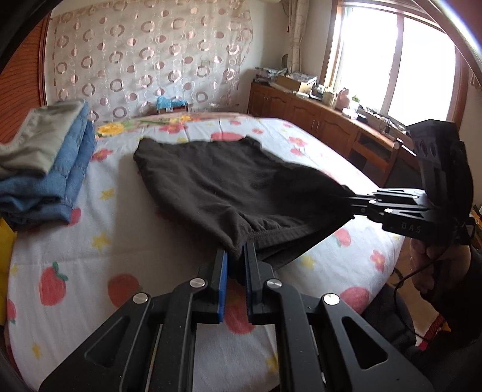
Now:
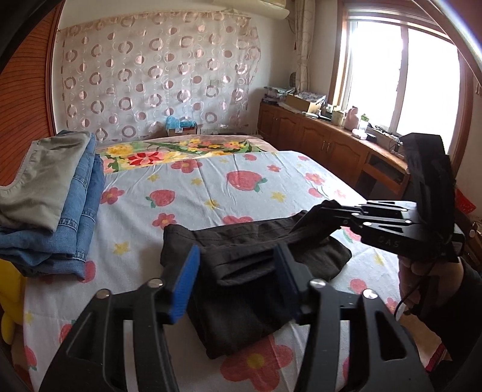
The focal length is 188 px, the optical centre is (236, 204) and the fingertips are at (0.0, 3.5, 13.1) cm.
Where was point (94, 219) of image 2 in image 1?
[84, 172]
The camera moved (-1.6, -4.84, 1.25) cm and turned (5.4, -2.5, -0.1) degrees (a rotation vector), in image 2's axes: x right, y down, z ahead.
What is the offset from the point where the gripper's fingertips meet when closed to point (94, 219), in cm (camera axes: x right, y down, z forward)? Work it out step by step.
Match in image 1: (84, 172)
Lens distortion: too large to triangulate
Estimated depth ≈ 20.7 cm
Right of the camera ≈ -19.9 cm
Down from the camera ≈ 2.1 cm
Offset = (right, down, depth) − fingertips = (-19.9, 2.1, 20.7) − (0.0, 3.5, 13.1) = (-19.9, -1.4, 7.6) cm
Between the fingers? no
